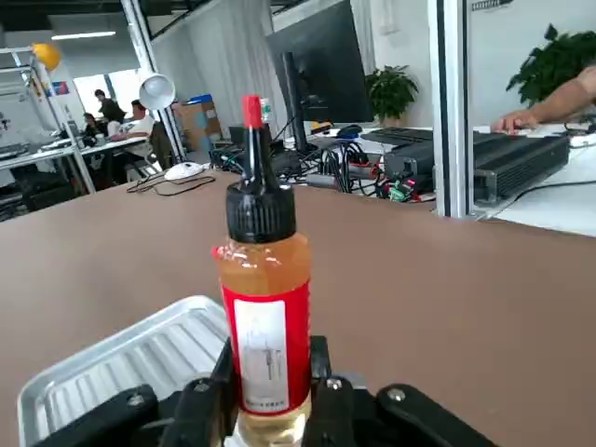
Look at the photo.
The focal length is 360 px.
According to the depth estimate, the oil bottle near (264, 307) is 11.0 centimeters from the camera.
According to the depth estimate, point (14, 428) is 31.6 centimeters from the camera.
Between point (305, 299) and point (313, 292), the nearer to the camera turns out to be point (305, 299).
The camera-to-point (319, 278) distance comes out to 45.6 centimeters.
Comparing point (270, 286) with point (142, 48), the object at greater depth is point (142, 48).
